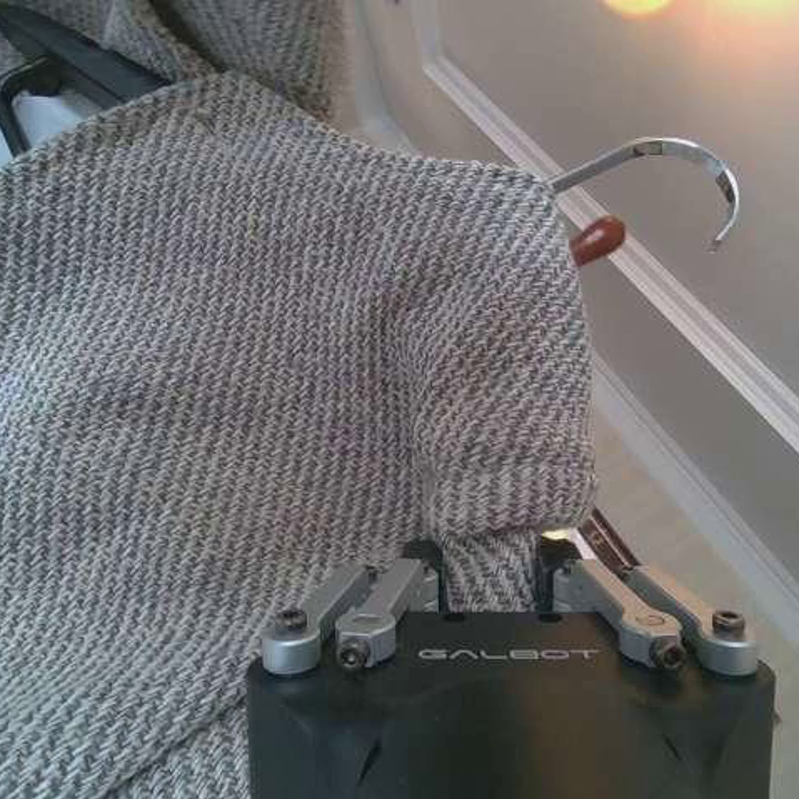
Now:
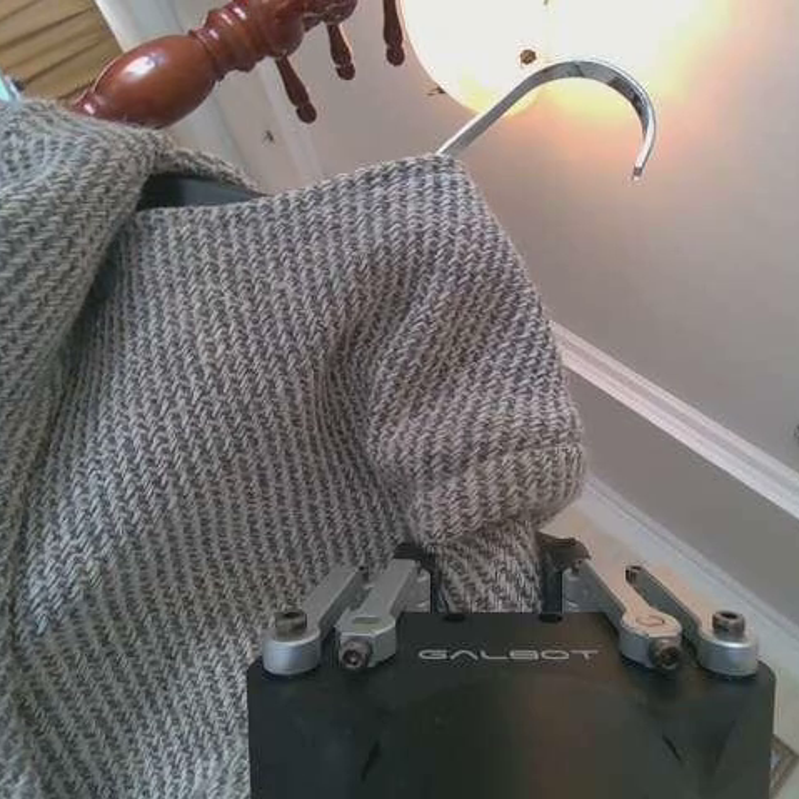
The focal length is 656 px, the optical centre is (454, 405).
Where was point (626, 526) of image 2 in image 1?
[670, 470]
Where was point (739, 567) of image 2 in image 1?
[773, 535]
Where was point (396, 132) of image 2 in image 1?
[523, 17]
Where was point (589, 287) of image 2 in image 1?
[688, 221]
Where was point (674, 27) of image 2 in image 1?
out of view
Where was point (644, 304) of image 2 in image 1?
[742, 250]
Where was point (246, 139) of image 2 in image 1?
[370, 0]
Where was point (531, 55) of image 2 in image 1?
out of view
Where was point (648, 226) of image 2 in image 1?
[765, 166]
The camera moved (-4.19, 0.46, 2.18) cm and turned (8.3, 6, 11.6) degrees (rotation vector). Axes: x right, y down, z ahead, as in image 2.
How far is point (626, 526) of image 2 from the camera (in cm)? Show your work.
Same point in image 1: (670, 470)
Lens distortion: small
Corrected for the turn = (670, 470) rotated by (-8.3, -6, -11.6) degrees = (618, 526)
Shift in x = 618 − 626 = -8 px, too small to triangulate
Depth by eye ≈ 380.6 cm
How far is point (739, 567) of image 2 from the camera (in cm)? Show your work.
Same point in image 1: (773, 535)
Lens distortion: small
Corrected for the turn = (773, 535) rotated by (-8.3, -6, -11.6) degrees = (729, 568)
Shift in x = 729 − 739 = -10 px
Pixels from centre = 729 − 454 = 275 px
Depth = (focal length × move right − pixels from centre × move ahead) / shift = (656 × (-4.19) − 275 × 2.18) / (-10) = (-2748.64 − 599.5) / (-10) = -3348.14 / (-10) = 334.8 cm
